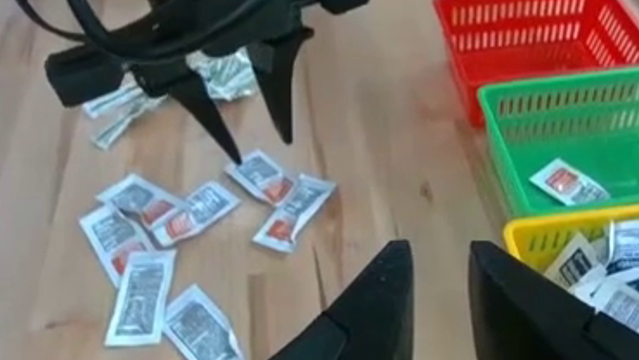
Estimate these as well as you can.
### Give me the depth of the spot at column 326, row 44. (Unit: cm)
Depth: 52.2 cm.

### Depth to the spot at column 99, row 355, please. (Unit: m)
0.350 m or so.

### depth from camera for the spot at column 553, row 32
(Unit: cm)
Approximately 48.2 cm.

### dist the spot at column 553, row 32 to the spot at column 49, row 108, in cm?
About 43.7 cm, straight-line.

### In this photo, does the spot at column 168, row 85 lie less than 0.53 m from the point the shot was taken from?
Yes.

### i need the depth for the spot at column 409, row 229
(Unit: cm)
Looks like 38.2 cm.

